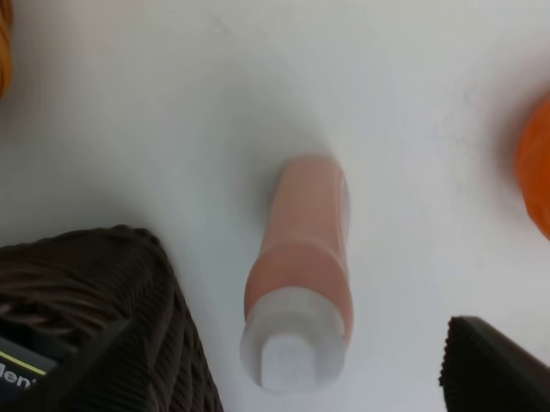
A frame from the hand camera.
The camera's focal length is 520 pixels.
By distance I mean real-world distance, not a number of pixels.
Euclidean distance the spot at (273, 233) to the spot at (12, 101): 5.3 inches
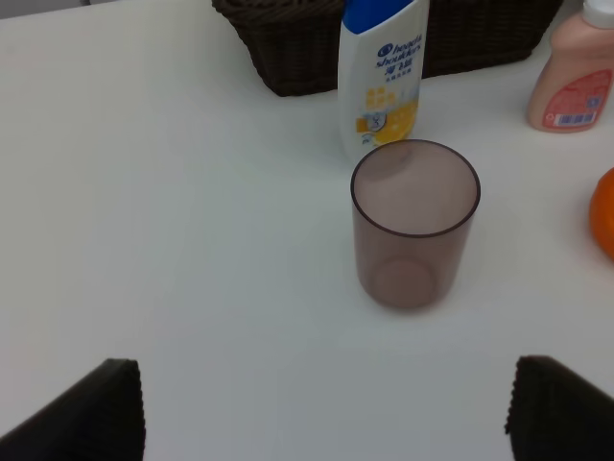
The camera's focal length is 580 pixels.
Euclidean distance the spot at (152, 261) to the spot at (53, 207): 3.9 inches
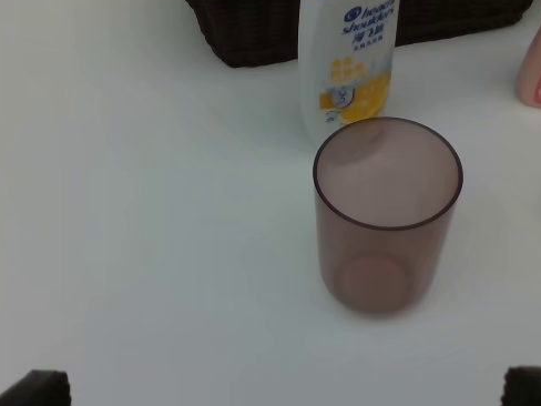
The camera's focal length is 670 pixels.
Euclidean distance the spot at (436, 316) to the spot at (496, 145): 5.6 inches
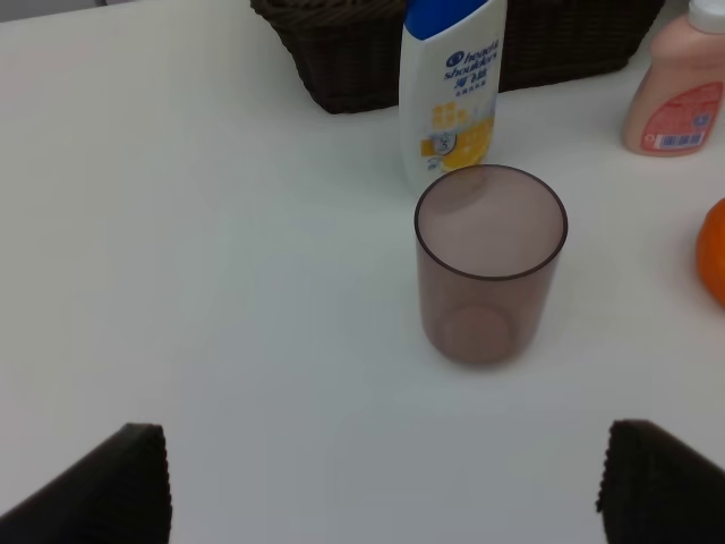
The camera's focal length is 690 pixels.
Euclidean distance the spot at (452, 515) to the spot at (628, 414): 4.3 inches
